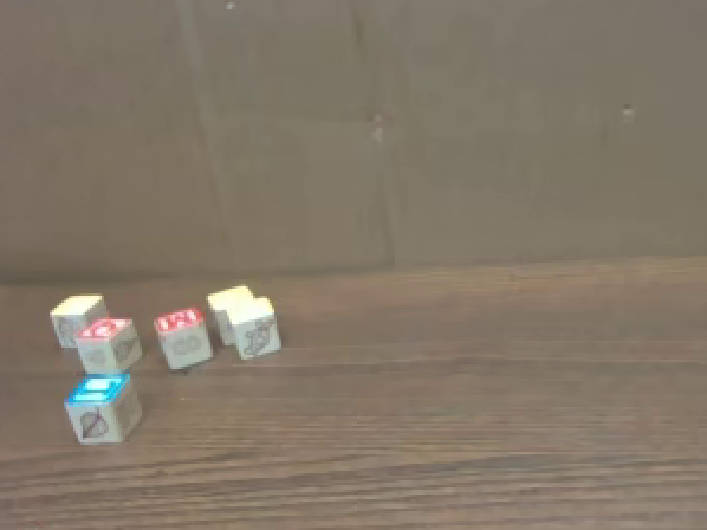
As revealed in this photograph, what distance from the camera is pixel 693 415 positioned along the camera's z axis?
1.314ft

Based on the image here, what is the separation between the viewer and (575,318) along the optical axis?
52.4cm

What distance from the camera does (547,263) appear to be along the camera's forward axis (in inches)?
24.23

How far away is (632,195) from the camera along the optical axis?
577 millimetres

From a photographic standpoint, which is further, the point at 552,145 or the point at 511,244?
the point at 511,244

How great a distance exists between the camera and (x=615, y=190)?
0.580m

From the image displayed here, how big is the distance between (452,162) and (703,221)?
0.200 m

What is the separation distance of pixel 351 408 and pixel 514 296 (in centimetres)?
17.2

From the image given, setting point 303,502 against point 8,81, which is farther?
point 8,81

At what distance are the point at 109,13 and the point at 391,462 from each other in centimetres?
43.3

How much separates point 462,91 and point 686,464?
32.7 cm

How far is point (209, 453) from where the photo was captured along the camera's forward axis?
0.452 m

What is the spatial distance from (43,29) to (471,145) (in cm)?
36.2

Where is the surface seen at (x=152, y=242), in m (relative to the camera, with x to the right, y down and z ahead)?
(-0.179, -0.019, 0.717)

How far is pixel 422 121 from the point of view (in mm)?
601

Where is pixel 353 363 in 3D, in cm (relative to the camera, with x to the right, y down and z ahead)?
(0.1, 6.7, 52.1)

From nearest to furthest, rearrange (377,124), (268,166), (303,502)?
(303,502)
(377,124)
(268,166)

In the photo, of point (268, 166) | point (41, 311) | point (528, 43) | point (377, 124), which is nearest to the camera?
point (528, 43)

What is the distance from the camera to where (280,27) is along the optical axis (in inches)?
23.68

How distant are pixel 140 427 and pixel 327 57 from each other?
30.5 centimetres

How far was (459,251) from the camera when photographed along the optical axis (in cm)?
63.6

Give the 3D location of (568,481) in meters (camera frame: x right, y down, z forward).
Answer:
(0.108, 0.108, 0.371)

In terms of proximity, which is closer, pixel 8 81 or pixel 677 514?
pixel 677 514
